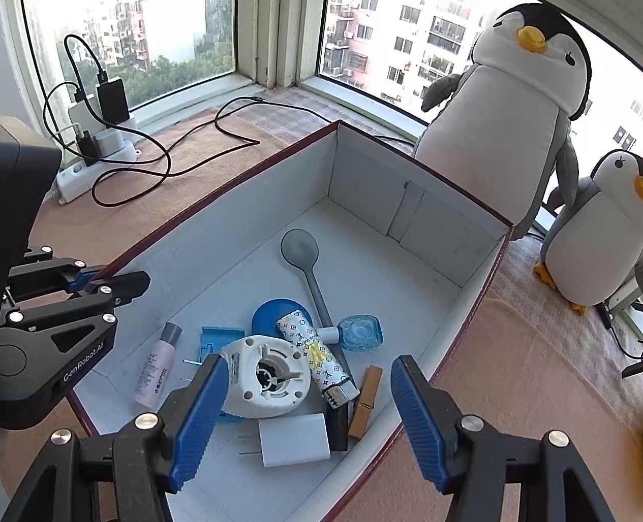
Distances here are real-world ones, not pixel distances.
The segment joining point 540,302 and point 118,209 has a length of 53.2cm.
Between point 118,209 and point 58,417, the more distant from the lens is point 118,209.
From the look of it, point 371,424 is 21.8cm from the camera.
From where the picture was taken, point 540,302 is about 31.9cm away.
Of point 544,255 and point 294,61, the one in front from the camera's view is point 544,255.
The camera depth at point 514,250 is 36.6cm.
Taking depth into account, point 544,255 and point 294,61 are 53.8cm apart.
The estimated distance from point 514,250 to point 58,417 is 54.9cm.
